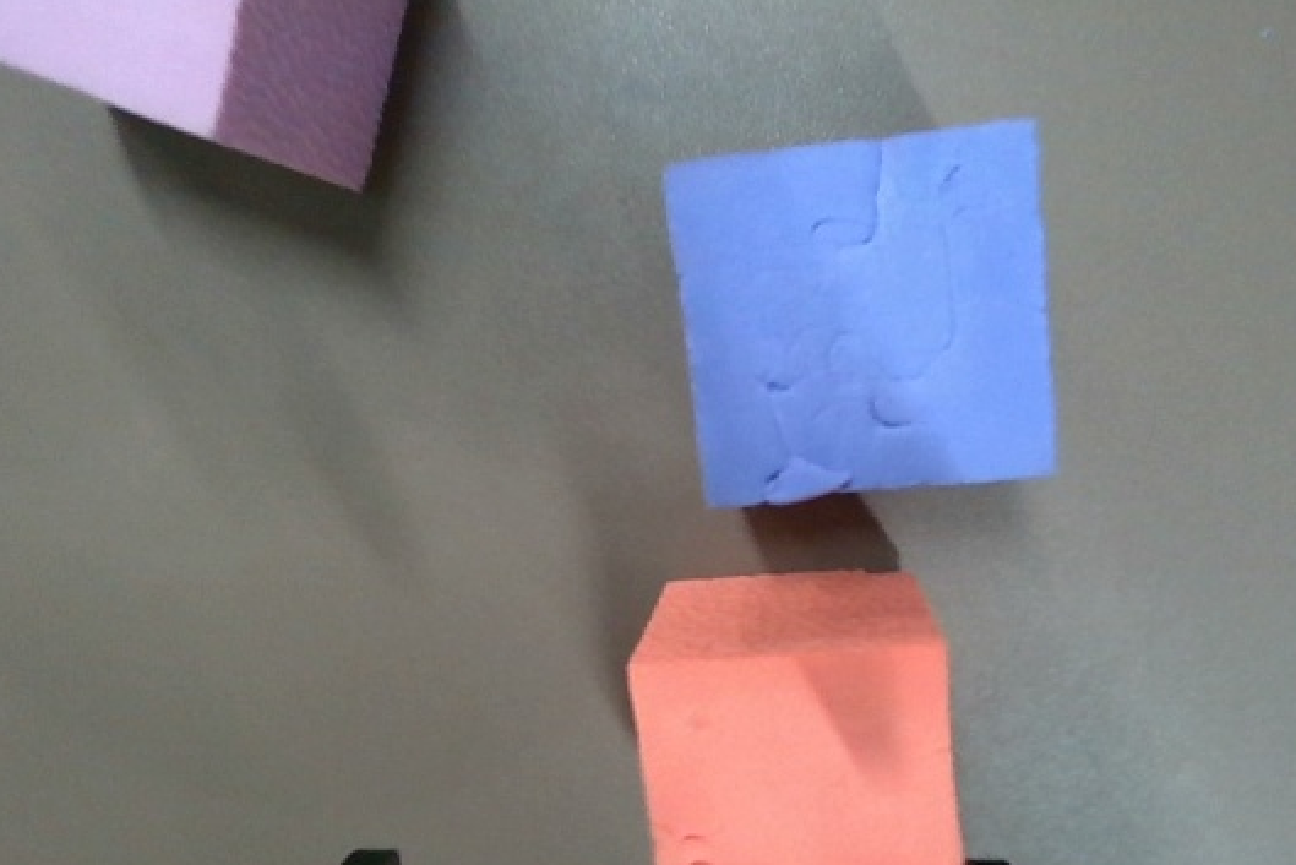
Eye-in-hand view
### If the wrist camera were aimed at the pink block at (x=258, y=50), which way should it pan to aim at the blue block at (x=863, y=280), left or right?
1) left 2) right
2

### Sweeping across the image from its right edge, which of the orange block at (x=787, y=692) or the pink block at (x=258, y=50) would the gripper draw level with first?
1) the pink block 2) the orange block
2

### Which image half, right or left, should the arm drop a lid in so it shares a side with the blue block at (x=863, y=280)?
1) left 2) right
2

